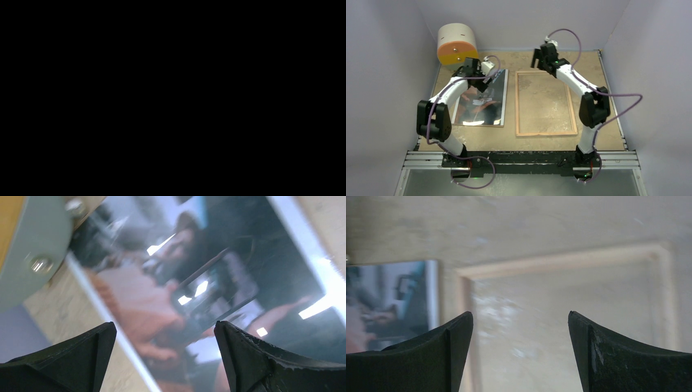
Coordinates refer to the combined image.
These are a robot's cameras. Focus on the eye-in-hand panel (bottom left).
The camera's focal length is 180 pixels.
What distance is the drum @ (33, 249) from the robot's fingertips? The drum @ (33, 249) sits 0.194 meters from the gripper's fingertips.
